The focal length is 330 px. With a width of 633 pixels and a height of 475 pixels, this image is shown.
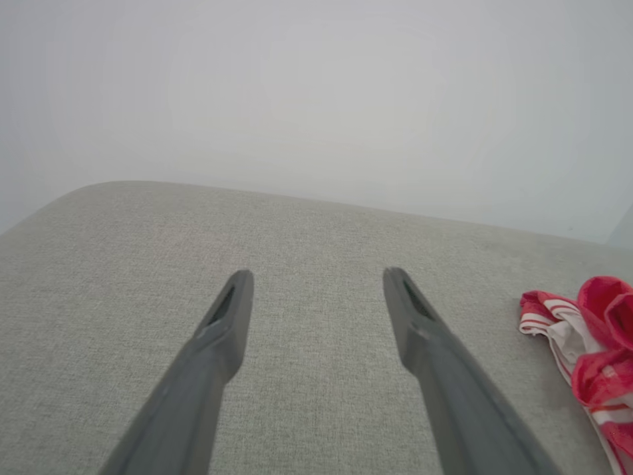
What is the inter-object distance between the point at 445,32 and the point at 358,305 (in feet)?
1.559

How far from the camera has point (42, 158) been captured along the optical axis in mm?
583

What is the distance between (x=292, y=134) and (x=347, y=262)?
0.337 metres

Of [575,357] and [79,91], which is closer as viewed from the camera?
[575,357]

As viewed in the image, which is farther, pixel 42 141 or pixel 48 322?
pixel 42 141

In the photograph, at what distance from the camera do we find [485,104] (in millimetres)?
563

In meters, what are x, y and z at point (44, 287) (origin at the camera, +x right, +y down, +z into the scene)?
(-0.227, 0.041, 0.270)

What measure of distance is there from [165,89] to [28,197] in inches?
14.52

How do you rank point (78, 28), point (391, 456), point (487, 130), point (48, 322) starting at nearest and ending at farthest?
point (391, 456), point (48, 322), point (78, 28), point (487, 130)

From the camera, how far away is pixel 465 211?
0.674 meters

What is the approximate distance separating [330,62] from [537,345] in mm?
477

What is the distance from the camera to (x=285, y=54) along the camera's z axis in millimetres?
506

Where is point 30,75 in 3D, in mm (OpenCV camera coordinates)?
(-465, -263, 507)

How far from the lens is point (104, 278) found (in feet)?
0.926

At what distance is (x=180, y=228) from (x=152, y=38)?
339 millimetres

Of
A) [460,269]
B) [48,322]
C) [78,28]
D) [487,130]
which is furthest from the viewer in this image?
[487,130]

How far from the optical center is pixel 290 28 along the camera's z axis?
0.486m

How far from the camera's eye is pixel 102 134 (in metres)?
0.561

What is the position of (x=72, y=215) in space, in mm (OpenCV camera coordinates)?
(-279, -25, 371)

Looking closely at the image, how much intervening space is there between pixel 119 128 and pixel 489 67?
64.0cm

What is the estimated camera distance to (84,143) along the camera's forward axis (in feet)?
1.866

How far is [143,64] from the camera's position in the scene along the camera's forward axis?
1.657 feet

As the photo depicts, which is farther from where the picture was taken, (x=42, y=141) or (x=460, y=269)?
(x=42, y=141)
